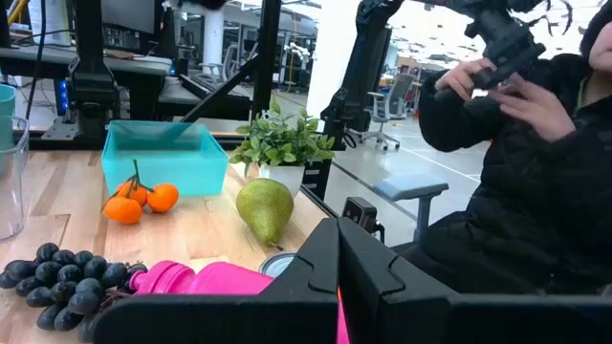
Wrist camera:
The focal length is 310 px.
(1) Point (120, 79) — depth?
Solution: 35.0 in
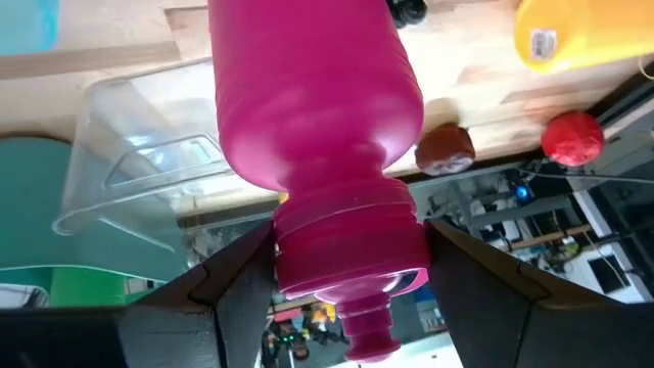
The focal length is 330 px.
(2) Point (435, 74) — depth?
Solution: 13.5 in
